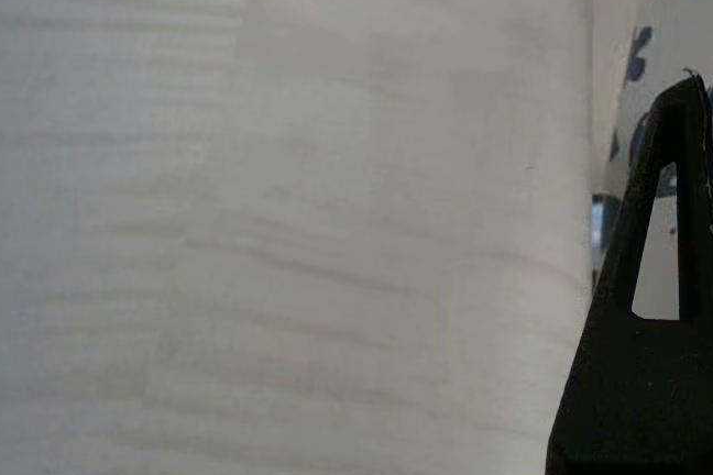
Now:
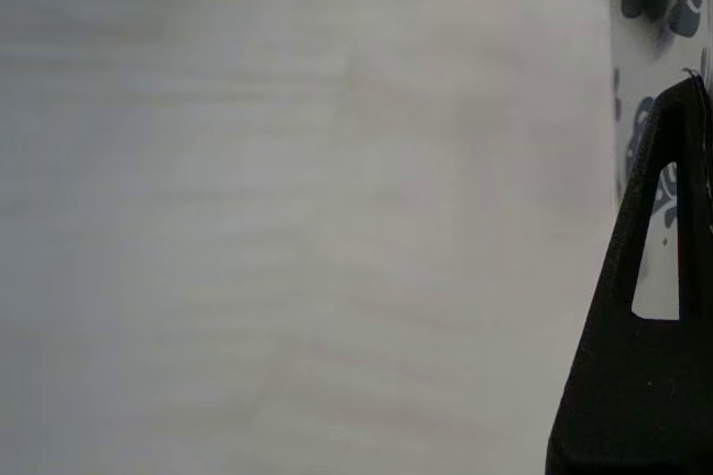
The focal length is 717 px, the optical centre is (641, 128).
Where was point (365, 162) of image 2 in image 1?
[276, 106]
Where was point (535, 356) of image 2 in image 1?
[460, 317]
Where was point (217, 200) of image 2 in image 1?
[103, 145]
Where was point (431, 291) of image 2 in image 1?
[350, 249]
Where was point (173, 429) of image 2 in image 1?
[58, 399]
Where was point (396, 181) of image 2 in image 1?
[311, 129]
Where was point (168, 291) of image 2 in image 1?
[47, 247]
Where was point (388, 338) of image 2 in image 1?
[304, 298]
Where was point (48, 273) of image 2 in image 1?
out of view
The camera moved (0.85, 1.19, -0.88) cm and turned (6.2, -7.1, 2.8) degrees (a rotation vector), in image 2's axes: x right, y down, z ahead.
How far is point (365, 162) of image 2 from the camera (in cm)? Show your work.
Match in image 1: (276, 106)
Lens distortion: small
With the camera's turn undone = (276, 106) rotated by (-6.2, 7.1, -2.8) degrees = (382, 198)
Shift in y = 198 - 162 = 36 px
Pixels from centre = 198 - 128 = 70 px
Depth = (focal length · move down - pixels from centre · move ahead) / shift = (717 · 1.19 - 70 · (-0.88)) / 36 = (853.23 - (-61.6)) / 36 = 914.83 / 36 = 25.4 cm
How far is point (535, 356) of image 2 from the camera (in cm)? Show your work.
Match in image 1: (460, 317)
Lens distortion: small
With the camera's turn undone = (460, 317) rotated by (-6.2, 7.1, -2.8) degrees = (559, 404)
Shift in y = 404 - 356 = 48 px
Pixels from centre = 404 - 128 = 276 px
Depth = (focal length · move down - pixels from centre · move ahead) / shift = (717 · 1.19 - 276 · (-0.88)) / 48 = (853.23 - (-242.88)) / 48 = 1096.11 / 48 = 22.8 cm
